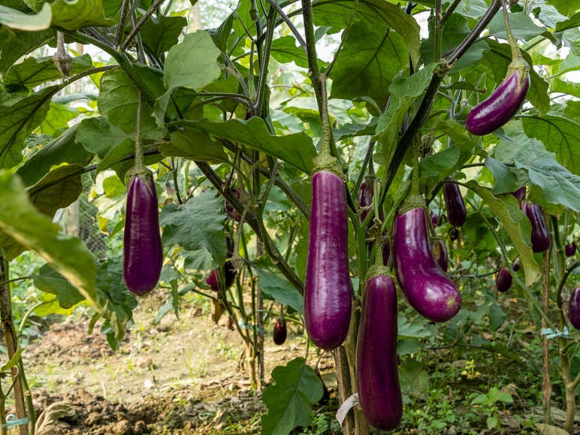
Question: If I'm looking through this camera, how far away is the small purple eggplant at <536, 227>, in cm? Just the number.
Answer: 131.5

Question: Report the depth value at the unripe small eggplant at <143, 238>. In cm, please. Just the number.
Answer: 85.9

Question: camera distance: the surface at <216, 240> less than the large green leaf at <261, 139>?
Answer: nope

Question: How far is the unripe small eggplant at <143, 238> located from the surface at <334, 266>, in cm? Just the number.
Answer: 25.2

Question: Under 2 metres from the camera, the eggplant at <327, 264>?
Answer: yep

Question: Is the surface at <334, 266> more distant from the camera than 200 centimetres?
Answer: nope

